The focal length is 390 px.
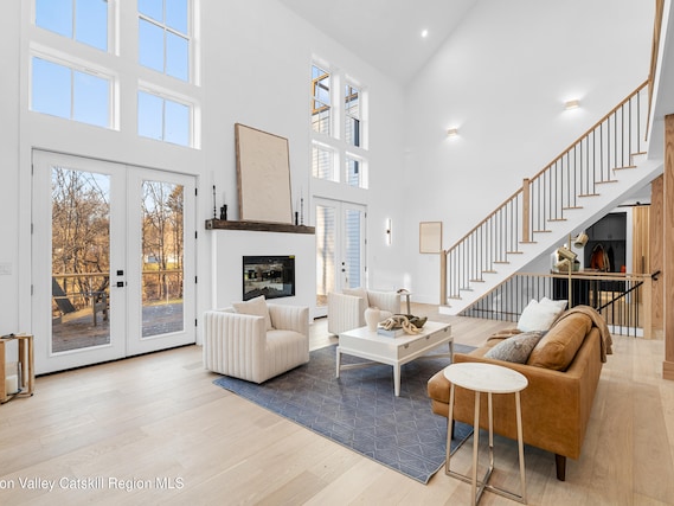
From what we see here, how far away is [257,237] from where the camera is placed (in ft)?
20.4

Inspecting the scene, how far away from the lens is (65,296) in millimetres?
4408

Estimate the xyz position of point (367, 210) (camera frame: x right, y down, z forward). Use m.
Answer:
(0.69, -0.94, 8.68)

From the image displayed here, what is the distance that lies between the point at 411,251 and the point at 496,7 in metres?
5.69

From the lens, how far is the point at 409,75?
9.64 m

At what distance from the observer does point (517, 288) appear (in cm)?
787

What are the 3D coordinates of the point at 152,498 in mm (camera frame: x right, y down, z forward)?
(-1079, 1434, 2318)

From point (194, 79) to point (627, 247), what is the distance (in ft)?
30.8

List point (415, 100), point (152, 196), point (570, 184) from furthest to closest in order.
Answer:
point (415, 100) > point (570, 184) > point (152, 196)

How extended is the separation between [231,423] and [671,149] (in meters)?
4.99

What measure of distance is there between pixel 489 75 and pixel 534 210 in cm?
321

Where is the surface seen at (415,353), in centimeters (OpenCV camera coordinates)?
(79, 101, 394)

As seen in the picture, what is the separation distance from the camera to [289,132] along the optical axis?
6.80 metres

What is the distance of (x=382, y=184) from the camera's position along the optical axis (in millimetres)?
9171

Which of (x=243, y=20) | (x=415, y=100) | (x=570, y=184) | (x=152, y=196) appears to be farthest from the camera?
(x=415, y=100)

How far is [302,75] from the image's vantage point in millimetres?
7063

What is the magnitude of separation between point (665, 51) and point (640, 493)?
291cm

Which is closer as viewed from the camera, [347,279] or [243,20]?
[243,20]

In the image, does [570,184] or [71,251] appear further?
[570,184]

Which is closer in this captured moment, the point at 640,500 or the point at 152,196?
the point at 640,500

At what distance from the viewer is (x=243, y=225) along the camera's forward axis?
19.0ft

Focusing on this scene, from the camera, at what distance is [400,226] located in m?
9.81

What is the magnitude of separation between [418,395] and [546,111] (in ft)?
22.6
